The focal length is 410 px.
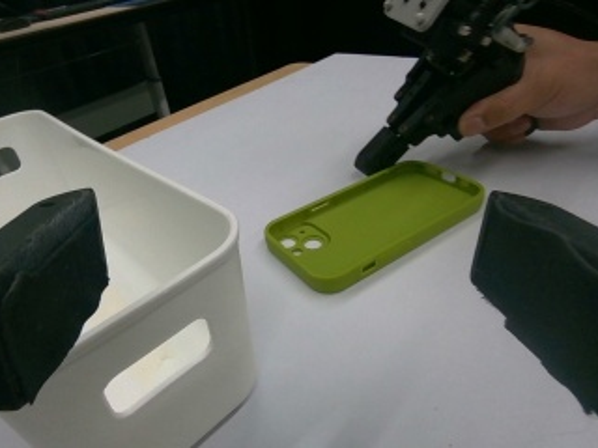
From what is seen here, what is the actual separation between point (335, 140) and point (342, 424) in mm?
302

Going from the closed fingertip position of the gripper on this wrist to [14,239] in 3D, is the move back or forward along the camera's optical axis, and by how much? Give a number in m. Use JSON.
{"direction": "back", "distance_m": 0.046}

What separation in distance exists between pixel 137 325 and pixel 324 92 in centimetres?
49.6

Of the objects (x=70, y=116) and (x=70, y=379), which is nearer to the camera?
(x=70, y=379)

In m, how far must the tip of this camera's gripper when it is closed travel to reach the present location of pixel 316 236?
0.181

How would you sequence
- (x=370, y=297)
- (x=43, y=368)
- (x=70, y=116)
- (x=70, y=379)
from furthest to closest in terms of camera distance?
(x=70, y=116), (x=370, y=297), (x=70, y=379), (x=43, y=368)

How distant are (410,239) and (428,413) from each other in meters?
0.114

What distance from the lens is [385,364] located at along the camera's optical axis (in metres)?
0.207

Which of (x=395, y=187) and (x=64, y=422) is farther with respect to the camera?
(x=395, y=187)

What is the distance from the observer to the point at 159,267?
0.773ft

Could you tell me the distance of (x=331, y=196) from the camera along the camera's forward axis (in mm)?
317

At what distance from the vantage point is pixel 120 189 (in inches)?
8.92

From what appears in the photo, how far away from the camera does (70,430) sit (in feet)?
0.394

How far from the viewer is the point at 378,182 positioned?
13.39 inches

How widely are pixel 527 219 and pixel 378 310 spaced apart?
0.537ft

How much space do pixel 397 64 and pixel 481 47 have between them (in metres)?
0.366

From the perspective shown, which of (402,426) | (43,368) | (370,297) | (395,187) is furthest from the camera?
(395,187)

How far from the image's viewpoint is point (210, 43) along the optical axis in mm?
2473

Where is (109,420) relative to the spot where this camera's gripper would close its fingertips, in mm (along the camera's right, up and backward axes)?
(-63, -64, -18)

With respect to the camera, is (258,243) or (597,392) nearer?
(597,392)

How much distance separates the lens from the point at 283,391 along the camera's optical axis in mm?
198

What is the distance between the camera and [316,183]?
0.360 metres

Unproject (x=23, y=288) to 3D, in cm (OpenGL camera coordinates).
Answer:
(-4.4, -1.0, -6.1)

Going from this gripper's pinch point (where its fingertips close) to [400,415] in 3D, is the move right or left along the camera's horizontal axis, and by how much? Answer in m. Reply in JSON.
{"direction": "right", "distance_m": 0.046}

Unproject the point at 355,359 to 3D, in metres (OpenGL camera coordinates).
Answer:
(0.029, -0.069, -0.211)

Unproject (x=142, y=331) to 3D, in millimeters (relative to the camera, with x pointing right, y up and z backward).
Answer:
(-49, -34, -124)

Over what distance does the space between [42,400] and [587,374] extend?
5.07 inches
